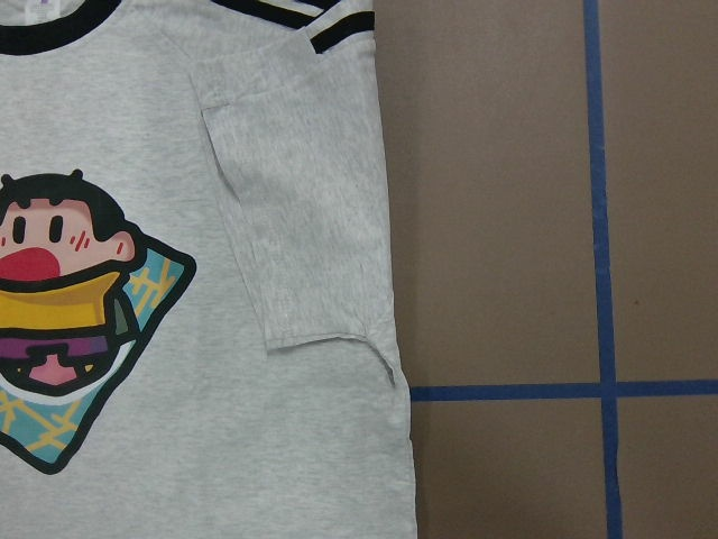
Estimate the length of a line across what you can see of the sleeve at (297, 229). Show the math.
Physical size ≈ 20.9 cm
Edges: (282, 39), (307, 343)
Apparent size = √((307 − 282)² + (343 − 39)²) = 305 px
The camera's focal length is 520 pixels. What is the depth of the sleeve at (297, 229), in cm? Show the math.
Distance = focal length × physical size ÷ apparent size = 520 × 20.9 ÷ 305 = 35.6 cm
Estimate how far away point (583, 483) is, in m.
0.34
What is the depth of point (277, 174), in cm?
35.3
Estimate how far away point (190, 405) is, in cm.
35.9
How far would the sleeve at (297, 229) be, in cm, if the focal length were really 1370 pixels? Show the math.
Distance = focal length × physical size ÷ apparent size = 1370 × 20.9 ÷ 305 = 93.9 cm
